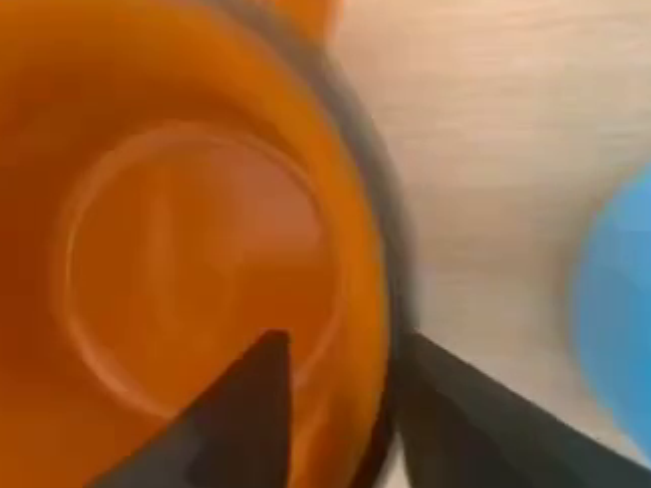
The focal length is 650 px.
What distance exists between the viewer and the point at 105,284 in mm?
168

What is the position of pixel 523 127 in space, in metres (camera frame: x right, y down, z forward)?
(0.052, -0.031, 0.177)

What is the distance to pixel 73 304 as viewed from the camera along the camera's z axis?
0.17m

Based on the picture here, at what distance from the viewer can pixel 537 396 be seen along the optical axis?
0.18 meters

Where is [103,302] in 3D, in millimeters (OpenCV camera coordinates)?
(-59, 15, 168)

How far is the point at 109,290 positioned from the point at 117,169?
32mm

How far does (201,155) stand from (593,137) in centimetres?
10.1

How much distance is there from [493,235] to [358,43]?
64 mm

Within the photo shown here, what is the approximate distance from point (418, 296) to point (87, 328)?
0.09 metres

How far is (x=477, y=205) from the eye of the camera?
18.0 cm

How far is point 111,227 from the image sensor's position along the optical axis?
0.546ft

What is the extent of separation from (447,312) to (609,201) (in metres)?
0.05

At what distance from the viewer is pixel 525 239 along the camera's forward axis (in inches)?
7.03

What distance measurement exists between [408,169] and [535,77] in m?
0.04

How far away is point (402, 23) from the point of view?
0.587 feet

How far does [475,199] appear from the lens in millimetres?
180

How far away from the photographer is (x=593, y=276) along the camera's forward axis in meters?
0.16

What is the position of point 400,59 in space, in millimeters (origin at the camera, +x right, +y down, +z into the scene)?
(20, -50, 180)
